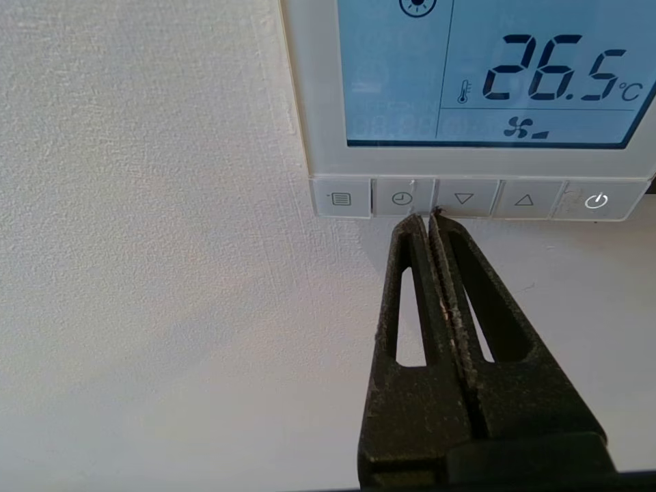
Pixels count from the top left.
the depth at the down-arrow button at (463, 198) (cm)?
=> 11.2
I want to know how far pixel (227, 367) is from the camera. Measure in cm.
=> 24.8
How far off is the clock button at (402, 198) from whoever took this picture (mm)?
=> 115
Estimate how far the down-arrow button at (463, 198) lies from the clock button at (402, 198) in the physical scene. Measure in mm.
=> 16
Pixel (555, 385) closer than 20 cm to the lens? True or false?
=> True.
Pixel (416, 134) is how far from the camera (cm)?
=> 10.2
